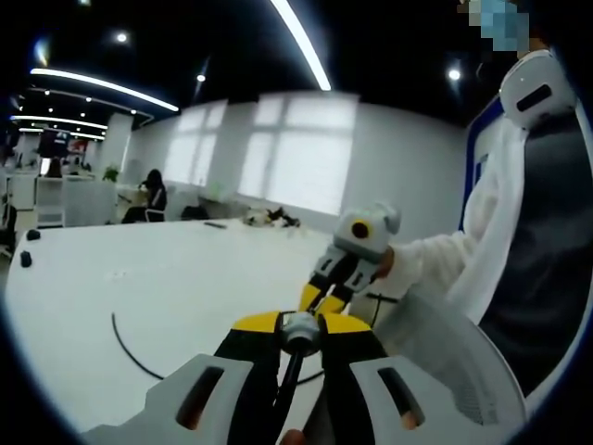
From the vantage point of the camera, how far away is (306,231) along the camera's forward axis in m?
2.019

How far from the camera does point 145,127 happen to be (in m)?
3.799

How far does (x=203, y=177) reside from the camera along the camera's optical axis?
10.262 ft

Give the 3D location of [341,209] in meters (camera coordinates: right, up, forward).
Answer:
(0.542, 0.190, 2.480)

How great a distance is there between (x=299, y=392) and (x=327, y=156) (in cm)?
258.3

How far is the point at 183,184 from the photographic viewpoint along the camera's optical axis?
128.98 inches

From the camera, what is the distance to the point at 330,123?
97.02 inches

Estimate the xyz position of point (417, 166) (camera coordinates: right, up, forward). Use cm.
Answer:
(154.1, 74.9, 215.0)

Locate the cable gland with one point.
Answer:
[298,327]

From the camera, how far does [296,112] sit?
2.597 meters

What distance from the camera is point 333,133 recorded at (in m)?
2.462

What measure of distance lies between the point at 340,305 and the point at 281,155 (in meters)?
2.721

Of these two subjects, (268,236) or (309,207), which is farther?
(309,207)

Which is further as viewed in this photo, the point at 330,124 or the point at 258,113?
the point at 258,113

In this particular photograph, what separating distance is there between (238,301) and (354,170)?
2292 mm

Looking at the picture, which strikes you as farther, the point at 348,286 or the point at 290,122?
the point at 290,122

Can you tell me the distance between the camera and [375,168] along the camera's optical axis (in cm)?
232.5

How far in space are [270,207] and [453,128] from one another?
298.5cm
